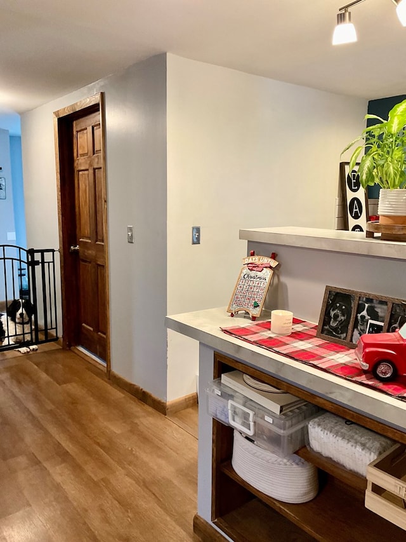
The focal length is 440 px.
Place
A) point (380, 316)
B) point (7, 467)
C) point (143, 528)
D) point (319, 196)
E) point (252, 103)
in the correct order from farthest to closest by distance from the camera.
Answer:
point (319, 196)
point (252, 103)
point (7, 467)
point (143, 528)
point (380, 316)

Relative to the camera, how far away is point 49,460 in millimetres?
2416

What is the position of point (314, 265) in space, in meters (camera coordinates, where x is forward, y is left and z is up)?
(1.64, -0.41, 0.02)

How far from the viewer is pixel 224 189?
2988 millimetres

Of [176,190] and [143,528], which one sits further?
[176,190]

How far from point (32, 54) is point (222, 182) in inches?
54.7

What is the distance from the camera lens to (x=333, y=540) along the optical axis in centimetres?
135

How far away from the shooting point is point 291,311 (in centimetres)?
177

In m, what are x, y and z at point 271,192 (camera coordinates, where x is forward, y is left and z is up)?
(3.32, -0.52, 0.59)

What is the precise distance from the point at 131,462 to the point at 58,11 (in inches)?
89.5

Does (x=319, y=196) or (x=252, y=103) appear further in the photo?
(x=319, y=196)

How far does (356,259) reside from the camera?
1.49m

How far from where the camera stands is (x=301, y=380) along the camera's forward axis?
1247 mm

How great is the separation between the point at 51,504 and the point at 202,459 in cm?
83

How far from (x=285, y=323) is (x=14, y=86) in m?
3.06

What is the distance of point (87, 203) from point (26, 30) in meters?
1.64

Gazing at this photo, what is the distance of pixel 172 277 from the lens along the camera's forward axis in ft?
9.15

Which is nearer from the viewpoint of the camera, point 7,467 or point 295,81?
point 7,467

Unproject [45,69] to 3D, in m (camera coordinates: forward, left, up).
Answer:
(2.97, 1.05, 1.35)

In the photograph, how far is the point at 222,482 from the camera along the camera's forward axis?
1766 millimetres

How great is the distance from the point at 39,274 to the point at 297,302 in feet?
11.2

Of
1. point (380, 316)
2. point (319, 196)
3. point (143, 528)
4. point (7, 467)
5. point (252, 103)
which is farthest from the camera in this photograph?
point (319, 196)

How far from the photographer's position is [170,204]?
2.71 meters
